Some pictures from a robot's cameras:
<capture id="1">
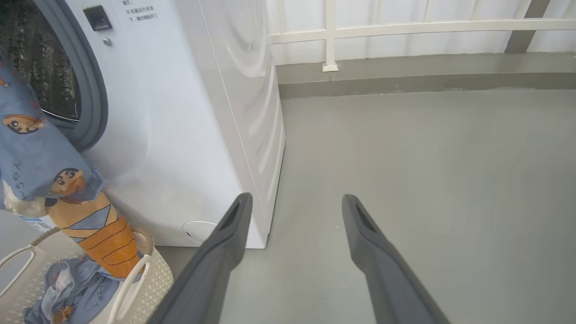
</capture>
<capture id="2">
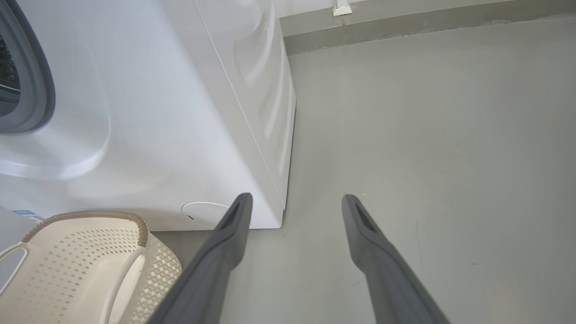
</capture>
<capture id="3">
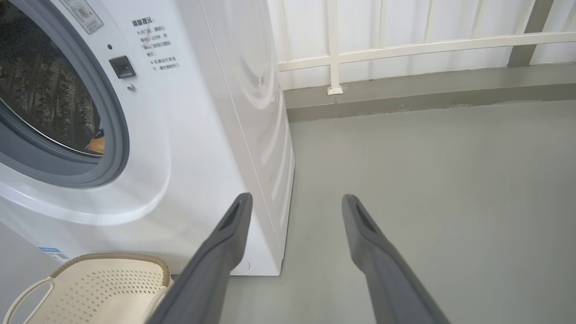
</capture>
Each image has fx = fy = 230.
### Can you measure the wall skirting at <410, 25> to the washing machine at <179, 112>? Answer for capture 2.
approximately 0.778 m

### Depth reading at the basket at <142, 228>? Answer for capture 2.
approximately 0.325 m

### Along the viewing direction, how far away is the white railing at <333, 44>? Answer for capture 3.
approximately 0.830 m

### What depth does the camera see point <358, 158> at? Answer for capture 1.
approximately 0.632 m

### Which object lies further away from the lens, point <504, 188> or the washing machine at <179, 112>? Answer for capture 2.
point <504, 188>

